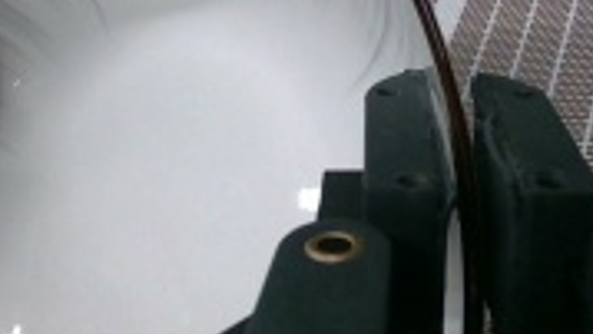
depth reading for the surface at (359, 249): 7.0 cm
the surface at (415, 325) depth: 7.6 cm
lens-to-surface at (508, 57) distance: 20.3 cm
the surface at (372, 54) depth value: 13.8 cm
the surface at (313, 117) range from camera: 15.6 cm
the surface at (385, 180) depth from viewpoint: 7.7 cm
